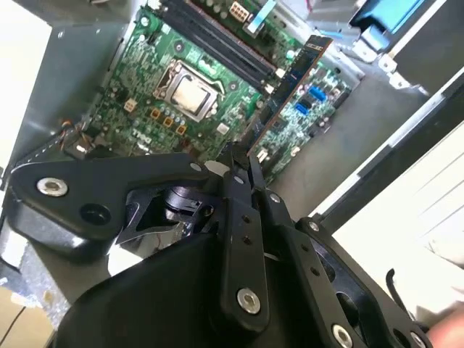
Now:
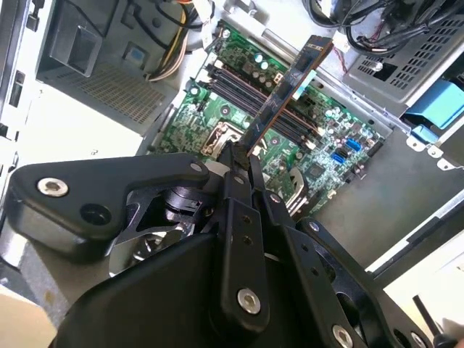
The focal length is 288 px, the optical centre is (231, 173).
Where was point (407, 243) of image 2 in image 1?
[358, 178]
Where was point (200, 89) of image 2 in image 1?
[151, 19]
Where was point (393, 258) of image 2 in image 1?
[343, 196]
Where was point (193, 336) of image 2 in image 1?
on the gripper
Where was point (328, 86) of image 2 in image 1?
[291, 26]
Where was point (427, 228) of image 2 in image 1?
[379, 160]
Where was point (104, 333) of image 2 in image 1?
on the gripper
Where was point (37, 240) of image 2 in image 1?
on the gripper
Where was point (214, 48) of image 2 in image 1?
out of view
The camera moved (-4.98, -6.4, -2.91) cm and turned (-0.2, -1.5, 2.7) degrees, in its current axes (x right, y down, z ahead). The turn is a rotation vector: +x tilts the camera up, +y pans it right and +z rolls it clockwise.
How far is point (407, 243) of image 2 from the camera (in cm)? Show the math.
Same point in image 1: (358, 178)
Lens distortion: small
Corrected for the turn = (358, 178) rotated by (0.2, 1.5, -2.7) degrees = (367, 171)
Parallax in y = 171 − 243 = -72 px
Pixels from centre = 171 − 173 = -2 px
Depth = (focal length × move down − pixels from centre × move ahead) ÷ parallax = (288 × (-6.4) − (-2) × (-2.91)) ÷ (-72) = (-1843.2 − 5.82) ÷ (-72) = -1849.02 ÷ (-72) = 25.7 cm
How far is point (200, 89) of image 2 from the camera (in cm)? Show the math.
Same point in image 1: (151, 19)
Lens distortion: small
Corrected for the turn = (151, 19) rotated by (0.2, 1.5, -2.7) degrees = (152, 23)
Parallax in y = 23 − 89 = -66 px
Pixels from centre = 23 − 173 = -150 px
Depth = (focal length × move down − pixels from centre × move ahead) ÷ parallax = (288 × (-6.4) − (-150) × (-2.91)) ÷ (-66) = (-1843.2 − 436.5) ÷ (-66) = -2279.7 ÷ (-66) = 34.5 cm
